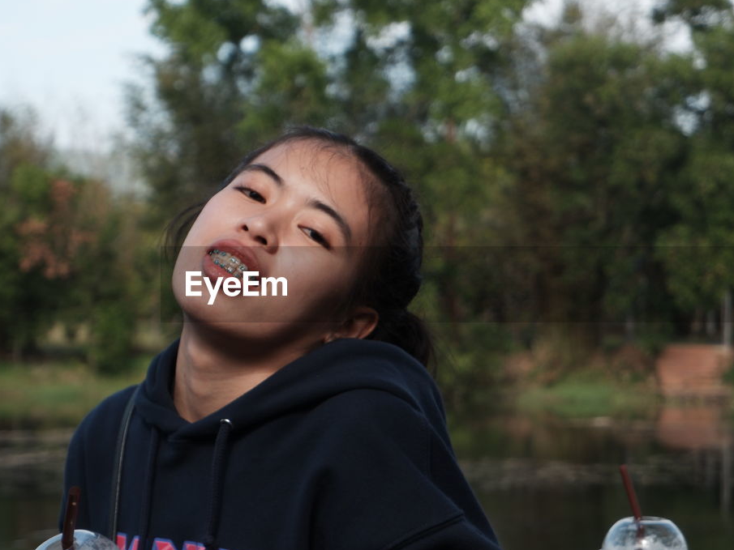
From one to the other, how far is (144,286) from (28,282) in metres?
2.39

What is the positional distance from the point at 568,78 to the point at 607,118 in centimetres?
97

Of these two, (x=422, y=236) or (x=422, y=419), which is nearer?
(x=422, y=419)

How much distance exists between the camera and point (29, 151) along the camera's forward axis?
24.5 m

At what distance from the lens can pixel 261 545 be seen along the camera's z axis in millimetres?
1194

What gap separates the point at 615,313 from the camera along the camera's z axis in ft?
65.2

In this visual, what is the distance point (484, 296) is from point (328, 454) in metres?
18.5

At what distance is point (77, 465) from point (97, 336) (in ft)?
62.7

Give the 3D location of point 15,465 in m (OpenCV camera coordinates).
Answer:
(-3.57, 1.94, 11.15)

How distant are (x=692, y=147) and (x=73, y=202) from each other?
11468mm

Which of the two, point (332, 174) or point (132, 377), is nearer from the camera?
point (332, 174)

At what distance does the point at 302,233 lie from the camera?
1315mm

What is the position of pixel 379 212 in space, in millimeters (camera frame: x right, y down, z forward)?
(15, -79, 1406)

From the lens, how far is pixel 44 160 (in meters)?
24.8

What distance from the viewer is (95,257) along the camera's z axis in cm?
2138

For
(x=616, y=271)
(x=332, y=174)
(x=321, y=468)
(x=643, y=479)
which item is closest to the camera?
(x=321, y=468)

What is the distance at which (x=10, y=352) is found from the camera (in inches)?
851

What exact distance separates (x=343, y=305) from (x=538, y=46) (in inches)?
874

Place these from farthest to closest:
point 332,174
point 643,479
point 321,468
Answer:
point 643,479, point 332,174, point 321,468

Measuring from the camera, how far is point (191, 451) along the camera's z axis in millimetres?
1310

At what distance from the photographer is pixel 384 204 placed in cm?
141

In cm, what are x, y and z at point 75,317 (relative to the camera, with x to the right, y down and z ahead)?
(-555, 80, 2098)

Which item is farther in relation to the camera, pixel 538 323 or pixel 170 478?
pixel 538 323
